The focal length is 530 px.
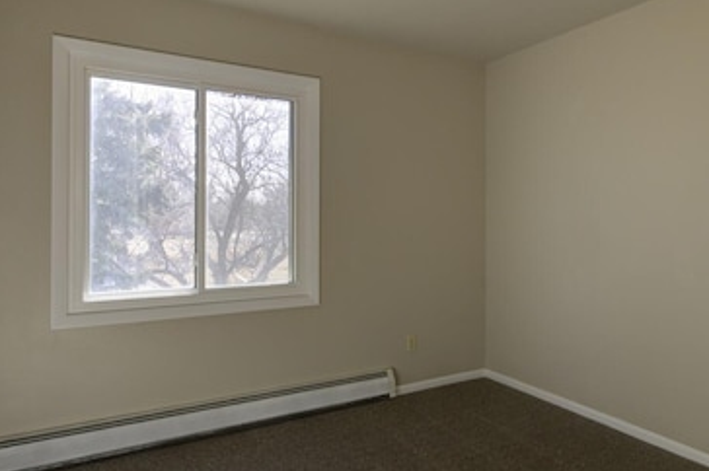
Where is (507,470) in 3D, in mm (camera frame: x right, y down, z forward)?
(817, 1234, 2706)

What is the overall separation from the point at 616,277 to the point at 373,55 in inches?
91.6

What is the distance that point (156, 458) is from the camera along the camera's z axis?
10.4 feet

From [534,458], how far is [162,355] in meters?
2.23

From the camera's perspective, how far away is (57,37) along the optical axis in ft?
10.2

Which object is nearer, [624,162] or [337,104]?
[624,162]

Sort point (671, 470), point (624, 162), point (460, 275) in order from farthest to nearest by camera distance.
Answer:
point (460, 275) → point (624, 162) → point (671, 470)

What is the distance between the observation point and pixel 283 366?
3.71 metres

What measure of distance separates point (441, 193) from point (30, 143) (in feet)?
8.37

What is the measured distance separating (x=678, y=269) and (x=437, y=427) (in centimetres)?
176

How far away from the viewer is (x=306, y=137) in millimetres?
3710

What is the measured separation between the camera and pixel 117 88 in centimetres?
329

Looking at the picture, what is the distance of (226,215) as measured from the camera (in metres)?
3.58

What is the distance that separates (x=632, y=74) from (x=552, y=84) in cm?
69

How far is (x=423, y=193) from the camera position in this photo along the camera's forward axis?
4072mm

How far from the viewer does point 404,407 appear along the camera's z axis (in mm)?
3717

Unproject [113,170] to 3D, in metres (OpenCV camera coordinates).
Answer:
(-1.30, -0.37, 3.28)

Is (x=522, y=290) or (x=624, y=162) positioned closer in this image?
(x=624, y=162)

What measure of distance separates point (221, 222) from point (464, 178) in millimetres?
1873

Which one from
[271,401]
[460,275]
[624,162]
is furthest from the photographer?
[460,275]

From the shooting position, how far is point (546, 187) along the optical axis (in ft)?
12.0

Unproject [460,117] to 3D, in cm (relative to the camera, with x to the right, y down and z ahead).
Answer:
(88, -96, 418)

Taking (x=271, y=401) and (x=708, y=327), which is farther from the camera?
(x=271, y=401)
